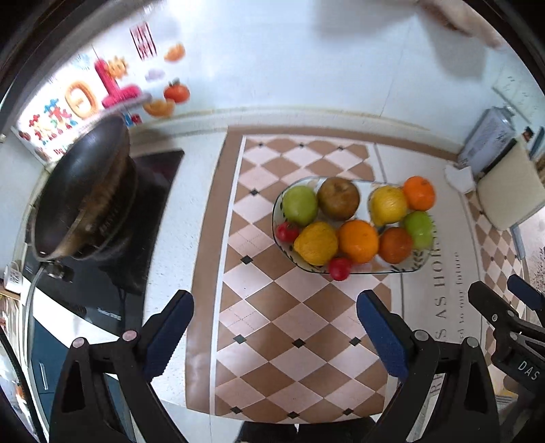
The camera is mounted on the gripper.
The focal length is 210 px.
What gripper opening do I need for the brown apple? Measure in mm.
65 mm
The brown apple — depth? Measure in mm.
280 mm
